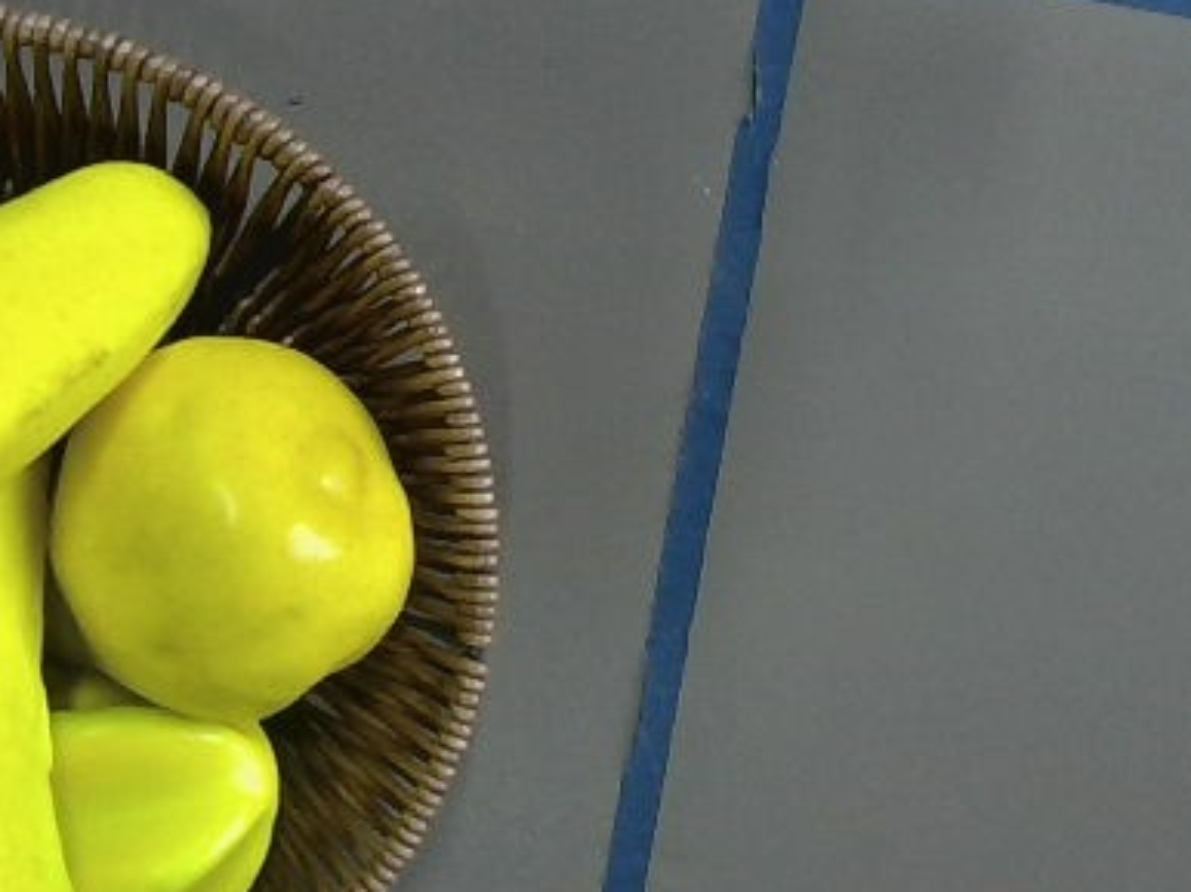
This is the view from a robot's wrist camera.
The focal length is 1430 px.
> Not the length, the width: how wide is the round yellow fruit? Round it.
About 7cm, judging by the image.
